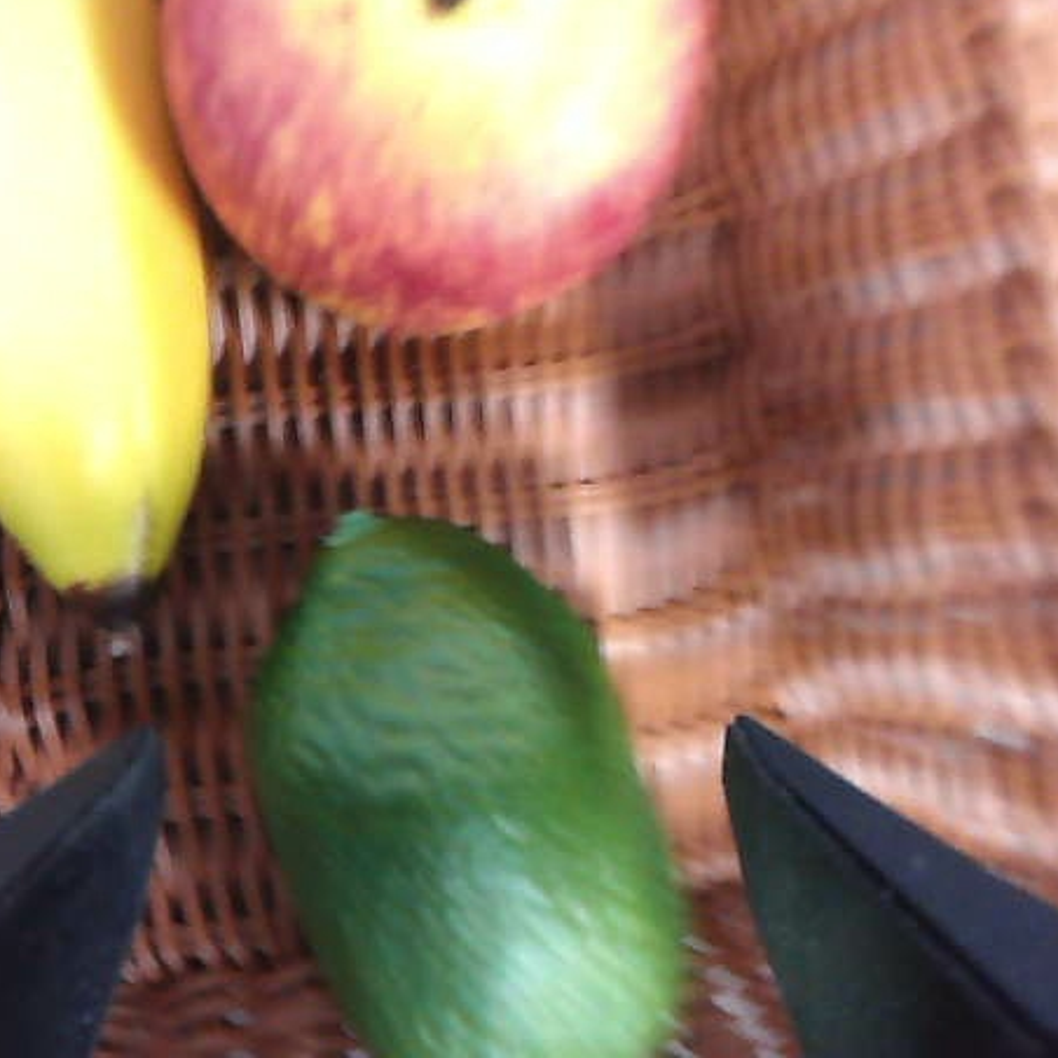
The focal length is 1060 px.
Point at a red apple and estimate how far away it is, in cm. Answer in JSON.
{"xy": [431, 111], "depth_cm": 11.8}
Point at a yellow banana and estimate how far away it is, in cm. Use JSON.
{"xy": [31, 239], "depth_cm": 13.8}
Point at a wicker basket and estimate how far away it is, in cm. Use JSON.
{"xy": [853, 473], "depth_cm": 16.6}
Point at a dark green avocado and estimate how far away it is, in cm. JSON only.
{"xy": [464, 811], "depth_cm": 13.0}
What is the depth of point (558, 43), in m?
0.12
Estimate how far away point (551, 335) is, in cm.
18.5
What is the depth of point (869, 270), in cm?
15.9
